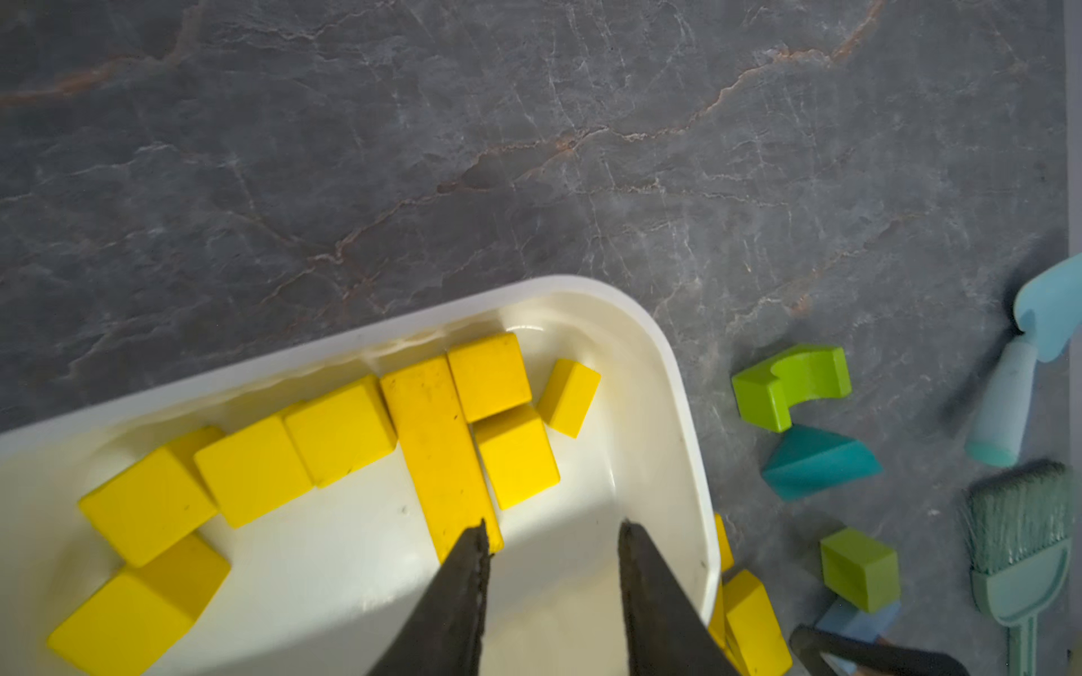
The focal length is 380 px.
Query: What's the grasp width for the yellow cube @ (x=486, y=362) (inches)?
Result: 1.2 inches
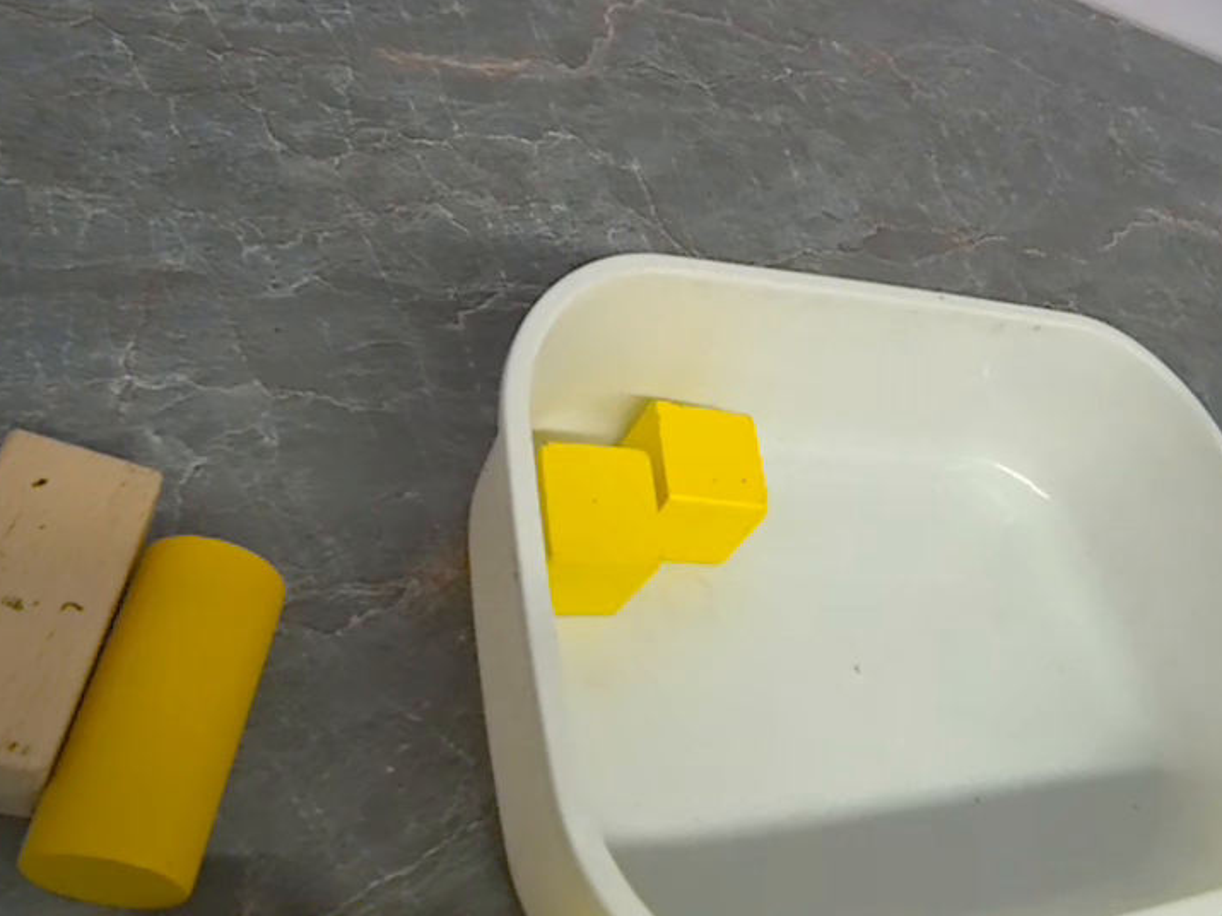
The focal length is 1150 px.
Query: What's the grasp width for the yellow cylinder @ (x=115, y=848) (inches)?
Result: 1.1 inches
